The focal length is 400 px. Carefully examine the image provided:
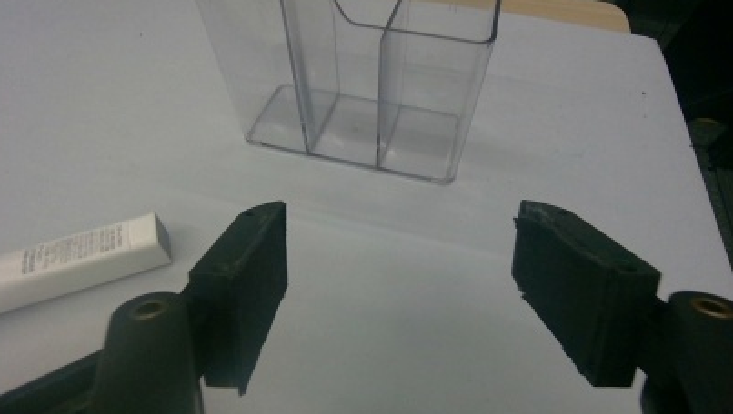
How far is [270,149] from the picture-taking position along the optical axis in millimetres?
235

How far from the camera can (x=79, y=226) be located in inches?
7.98

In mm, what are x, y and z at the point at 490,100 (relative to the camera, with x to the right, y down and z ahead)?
(82, -71, 263)

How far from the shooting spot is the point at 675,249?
19.6 centimetres

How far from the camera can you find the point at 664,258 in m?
0.19

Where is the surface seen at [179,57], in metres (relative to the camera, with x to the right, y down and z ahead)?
(-0.139, -0.112, 0.291)

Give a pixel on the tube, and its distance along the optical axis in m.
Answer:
(66, 260), 0.166 m

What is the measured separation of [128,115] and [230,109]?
0.214 feet

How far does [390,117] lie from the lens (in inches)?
7.54

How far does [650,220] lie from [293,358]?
0.19 metres

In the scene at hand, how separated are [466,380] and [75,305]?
6.87 inches

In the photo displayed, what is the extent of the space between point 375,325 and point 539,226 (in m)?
0.10

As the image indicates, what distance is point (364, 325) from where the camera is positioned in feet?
0.57

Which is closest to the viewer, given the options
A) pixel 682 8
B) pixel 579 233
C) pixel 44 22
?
pixel 579 233

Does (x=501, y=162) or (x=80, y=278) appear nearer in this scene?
(x=80, y=278)

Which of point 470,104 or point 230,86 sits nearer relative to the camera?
point 470,104

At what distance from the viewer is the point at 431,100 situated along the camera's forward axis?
0.580 ft

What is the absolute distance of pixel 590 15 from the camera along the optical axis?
373 millimetres

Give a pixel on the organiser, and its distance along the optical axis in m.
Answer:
(371, 77), 0.175 m
